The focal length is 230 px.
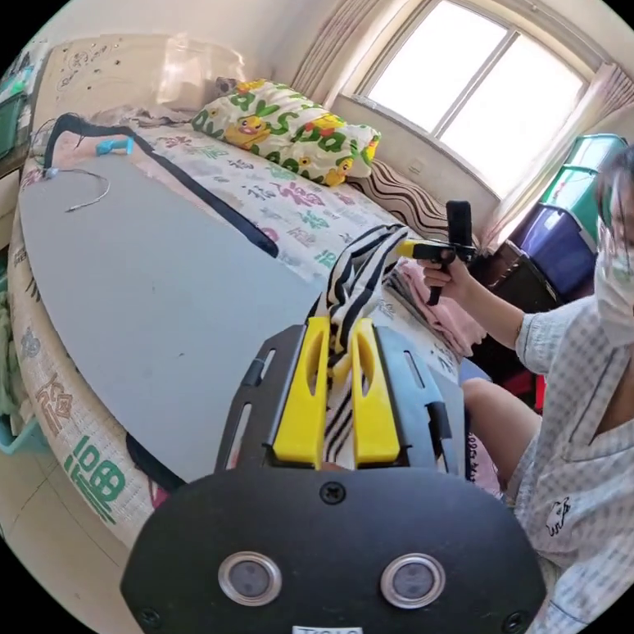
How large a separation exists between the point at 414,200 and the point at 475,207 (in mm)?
667

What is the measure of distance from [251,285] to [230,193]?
0.539m

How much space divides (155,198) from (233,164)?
2.025 feet

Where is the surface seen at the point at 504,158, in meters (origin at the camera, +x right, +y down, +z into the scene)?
(1.806, -1.565, 1.414)

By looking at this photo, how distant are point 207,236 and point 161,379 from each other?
17.43 inches

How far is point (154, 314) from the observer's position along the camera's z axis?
41.2 centimetres

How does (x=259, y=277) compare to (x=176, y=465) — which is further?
(x=259, y=277)

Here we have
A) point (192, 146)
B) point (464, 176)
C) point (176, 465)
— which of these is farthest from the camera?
point (464, 176)

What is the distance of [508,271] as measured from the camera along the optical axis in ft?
3.813

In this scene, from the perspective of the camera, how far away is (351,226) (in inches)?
42.68

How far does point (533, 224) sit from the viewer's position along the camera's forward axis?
1.161 m

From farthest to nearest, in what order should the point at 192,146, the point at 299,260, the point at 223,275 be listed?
the point at 192,146 → the point at 299,260 → the point at 223,275

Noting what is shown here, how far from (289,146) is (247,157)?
11.44 inches

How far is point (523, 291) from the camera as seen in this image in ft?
3.639

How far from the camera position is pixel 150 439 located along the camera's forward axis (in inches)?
11.11

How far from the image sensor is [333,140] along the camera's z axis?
1264 mm

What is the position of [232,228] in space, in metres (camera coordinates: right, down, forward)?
(-0.280, -0.283, 0.690)

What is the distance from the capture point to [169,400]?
1.097ft

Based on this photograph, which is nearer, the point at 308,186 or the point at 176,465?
the point at 176,465

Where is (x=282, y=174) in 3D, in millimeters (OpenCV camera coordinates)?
(-223, -840, 1206)

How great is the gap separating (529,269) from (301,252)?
4.706 ft

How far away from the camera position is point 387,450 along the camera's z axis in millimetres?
61

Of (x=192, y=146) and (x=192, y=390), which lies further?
(x=192, y=146)
